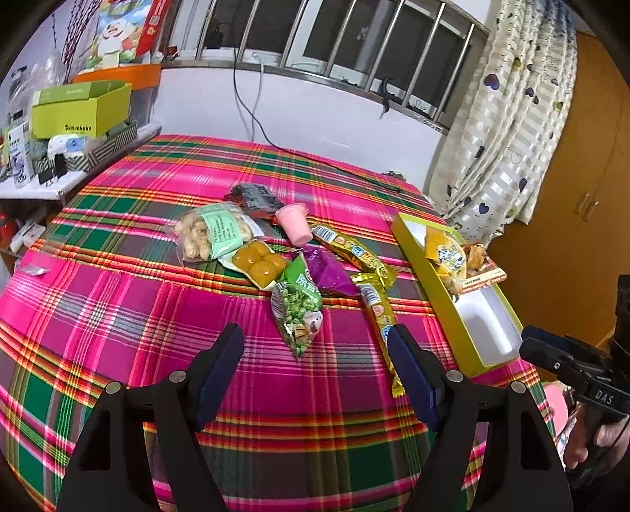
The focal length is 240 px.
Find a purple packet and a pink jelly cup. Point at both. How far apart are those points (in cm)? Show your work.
Purple packet: at (329, 276), depth ≈ 22.7 cm
Pink jelly cup: at (291, 217), depth ≈ 28.4 cm
Offset in the image plane ≈ 7.8 cm
Depth offset = 28.4 - 22.7 = 5.7 cm
Total distance = √(offset in the image plane² + depth offset²) = √(7.8² + 5.7²) = 9.7 cm
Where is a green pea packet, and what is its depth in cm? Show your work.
Position in the image: (296, 297)
Edges: (275, 317), (321, 297)
Size in pixels = √((321 - 275)² + (317 - 297)²) = 50 px
Physical size ≈ 4.1 cm
Distance = focal length · physical size / size in pixels = 240 · 4.1 / 50 = 19.7 cm
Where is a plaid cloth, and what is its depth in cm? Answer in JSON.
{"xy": [315, 433], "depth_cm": 14.8}
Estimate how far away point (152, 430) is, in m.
0.11
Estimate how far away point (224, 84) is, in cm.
56.1
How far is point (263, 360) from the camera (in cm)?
18.0
